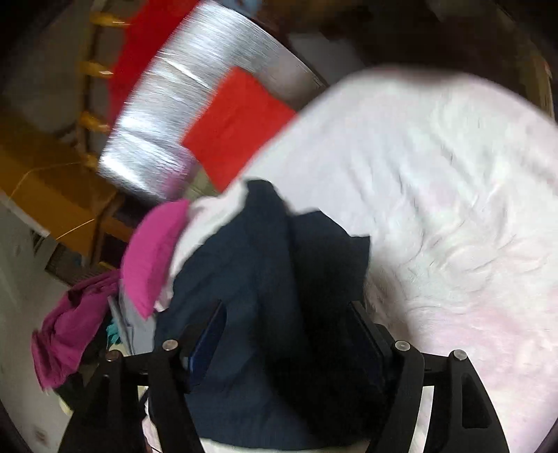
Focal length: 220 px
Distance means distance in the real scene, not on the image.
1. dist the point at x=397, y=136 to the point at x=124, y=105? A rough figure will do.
40 inches
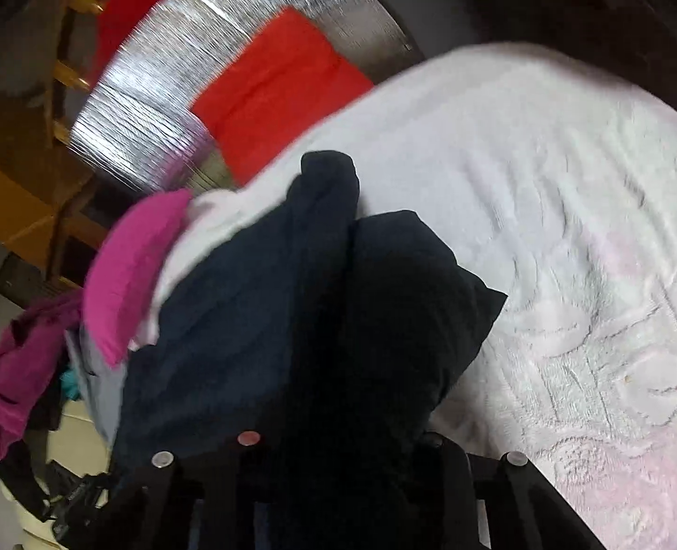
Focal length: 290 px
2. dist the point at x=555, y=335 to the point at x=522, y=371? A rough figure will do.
1 inch
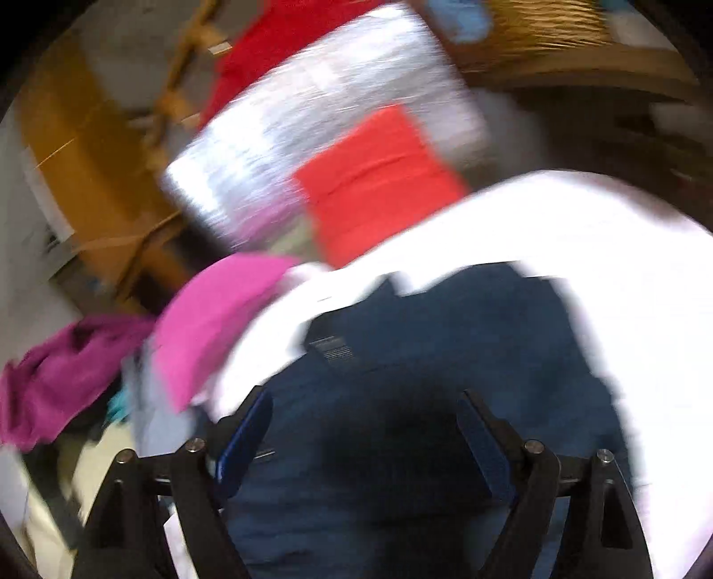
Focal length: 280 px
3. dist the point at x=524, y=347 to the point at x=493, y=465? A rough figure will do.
6 inches
